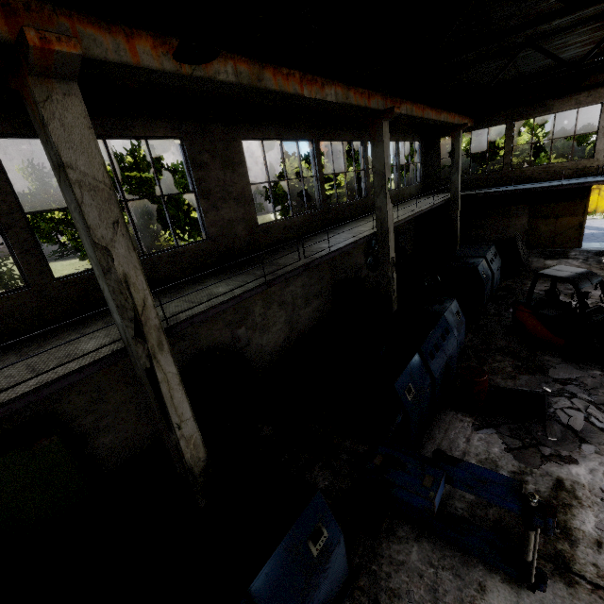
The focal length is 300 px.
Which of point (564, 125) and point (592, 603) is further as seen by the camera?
point (564, 125)

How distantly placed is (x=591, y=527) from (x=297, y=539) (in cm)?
499

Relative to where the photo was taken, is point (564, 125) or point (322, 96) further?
point (564, 125)

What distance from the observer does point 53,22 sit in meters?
3.38

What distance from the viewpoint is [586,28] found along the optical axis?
10977mm

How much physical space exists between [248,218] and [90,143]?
5978mm

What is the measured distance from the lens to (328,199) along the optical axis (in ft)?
72.8

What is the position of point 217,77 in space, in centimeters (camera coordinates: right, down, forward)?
(-140, -371, 500)

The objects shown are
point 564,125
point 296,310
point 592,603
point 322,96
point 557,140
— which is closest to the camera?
point 592,603

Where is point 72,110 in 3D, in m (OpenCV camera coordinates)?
(-2.73, -2.27, 3.58)

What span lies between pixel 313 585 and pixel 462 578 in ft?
8.07

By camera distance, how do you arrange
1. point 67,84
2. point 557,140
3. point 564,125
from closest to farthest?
point 67,84, point 557,140, point 564,125

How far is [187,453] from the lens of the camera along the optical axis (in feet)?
17.4

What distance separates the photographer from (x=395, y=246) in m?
18.1

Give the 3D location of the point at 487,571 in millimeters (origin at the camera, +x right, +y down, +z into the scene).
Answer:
(2881, 4186, 4691)

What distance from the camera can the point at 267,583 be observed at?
365 cm

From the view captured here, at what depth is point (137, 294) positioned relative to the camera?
4.38 m

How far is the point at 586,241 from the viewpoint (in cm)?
2056

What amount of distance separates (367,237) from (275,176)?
14.9 m

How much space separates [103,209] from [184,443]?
3.92 m

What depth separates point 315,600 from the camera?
4.11 meters

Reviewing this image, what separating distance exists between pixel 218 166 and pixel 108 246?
18.1ft

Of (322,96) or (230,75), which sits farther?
(322,96)
